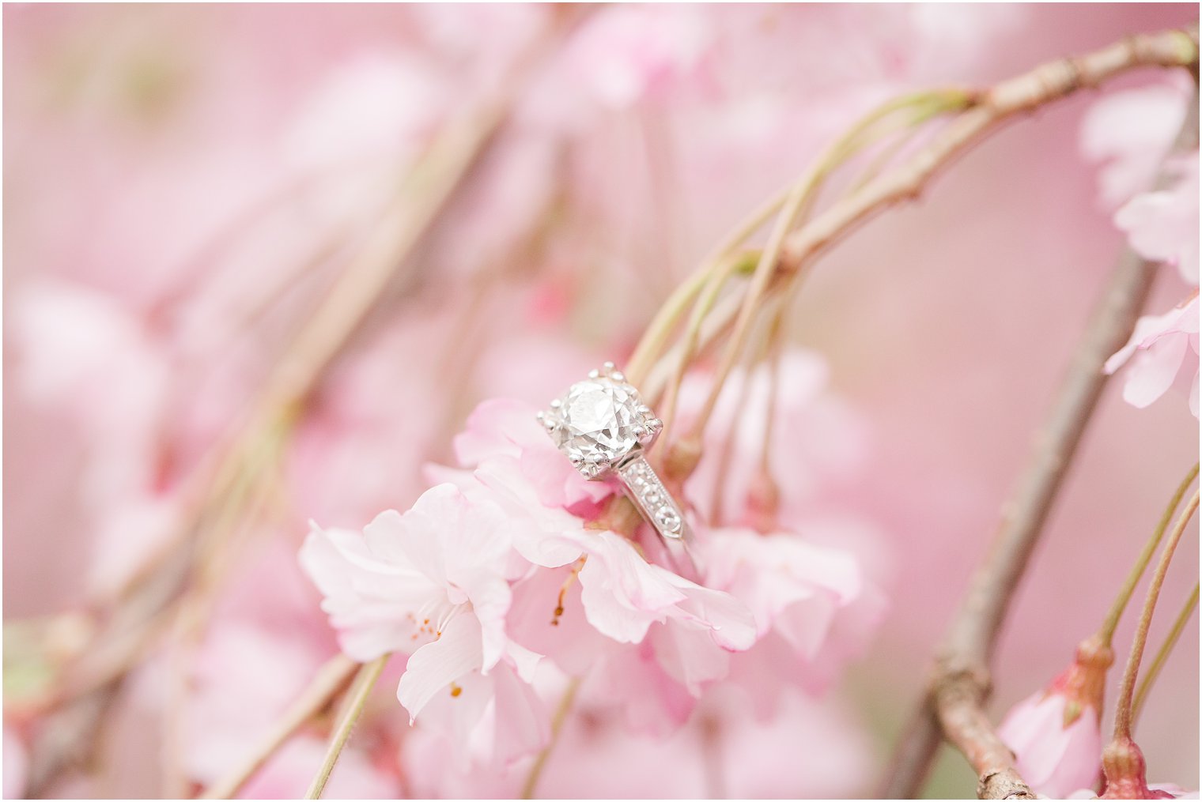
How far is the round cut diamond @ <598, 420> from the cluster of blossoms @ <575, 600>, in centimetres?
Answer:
My estimate is 1.7 centimetres.
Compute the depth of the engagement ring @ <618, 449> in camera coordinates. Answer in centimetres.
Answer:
Around 8.8 centimetres.
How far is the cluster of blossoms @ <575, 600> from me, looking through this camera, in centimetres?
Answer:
Somewhere near 9.7 centimetres.
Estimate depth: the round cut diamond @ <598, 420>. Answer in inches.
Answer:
Roughly 3.5 inches from the viewpoint.
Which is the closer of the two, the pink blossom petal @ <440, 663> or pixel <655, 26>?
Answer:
The pink blossom petal @ <440, 663>, it seems.
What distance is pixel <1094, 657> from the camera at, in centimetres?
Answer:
The depth is 9.5 centimetres.
